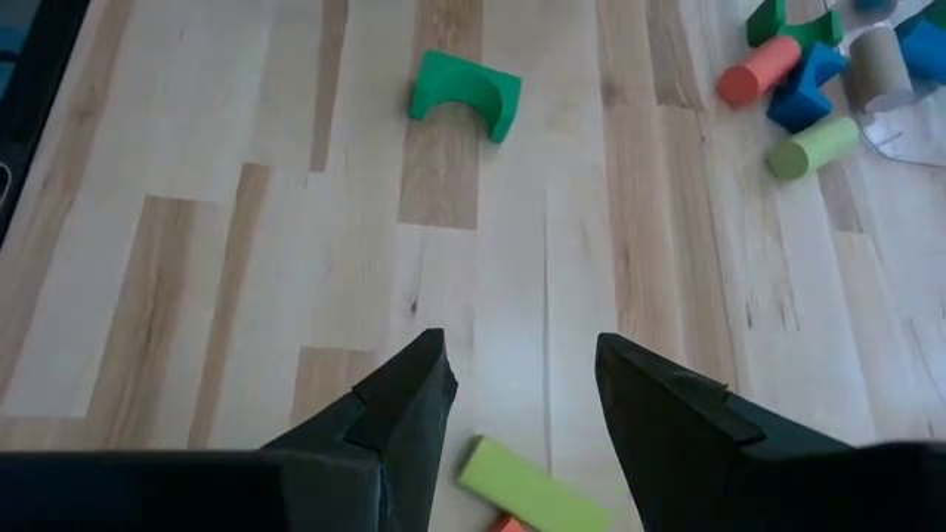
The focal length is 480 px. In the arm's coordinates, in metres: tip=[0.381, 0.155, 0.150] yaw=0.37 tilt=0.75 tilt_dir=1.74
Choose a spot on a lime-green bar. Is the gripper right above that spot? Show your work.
Lime-green bar: at (531, 492)
Where the gripper would land: (446, 410)
Offset right in the image ≈ 0.042 m
Offset up in the image ≈ -0.039 m
Image right, in the arm's axes = (cos(yaw), sin(yaw)) = (cos(0.37), sin(0.37)) = (0.932, 0.362)
Image up, in the arm's axes = (-sin(yaw), cos(yaw)) = (-0.362, 0.932)
Move = offset right × image right + offset up × image up = 0.042 × (0.932, 0.362) + (-0.039) × (-0.362, 0.932) = (0.053, -0.021) m
Goal = tip + move = (0.381, 0.155) + (0.053, -0.021) = (0.434, 0.134) m
Length of the move = √(0.053² + (-0.021)²) = 0.057 m
Lined up (within 0.02 m)? 0.057 ≥ 0.02, so no
